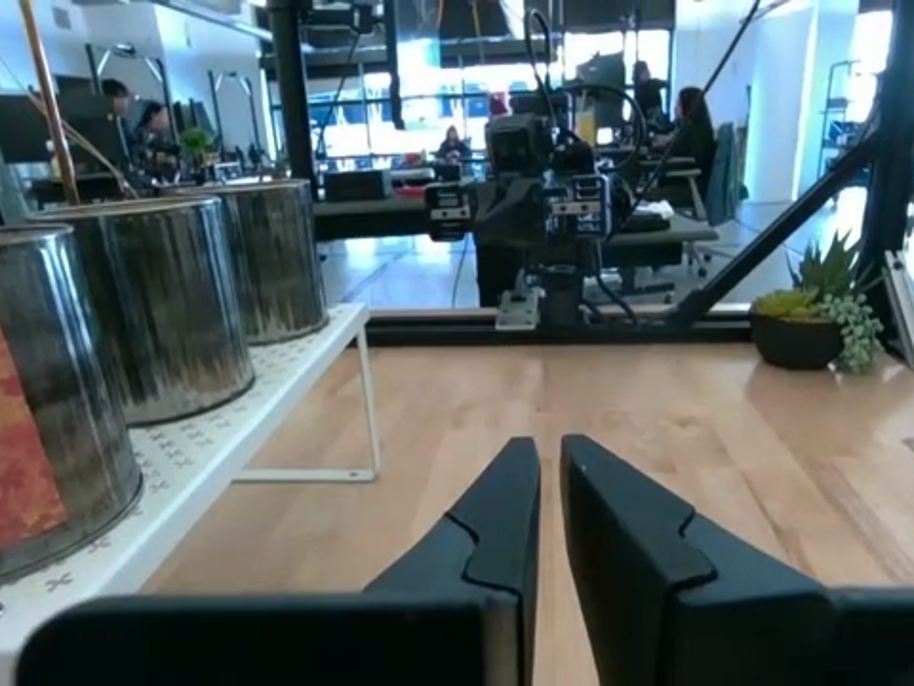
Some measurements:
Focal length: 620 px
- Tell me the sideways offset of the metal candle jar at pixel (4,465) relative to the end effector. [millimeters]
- Left by 136 millimeters.
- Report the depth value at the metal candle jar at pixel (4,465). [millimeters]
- 159 millimeters.
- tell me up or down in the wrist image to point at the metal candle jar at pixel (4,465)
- Down.
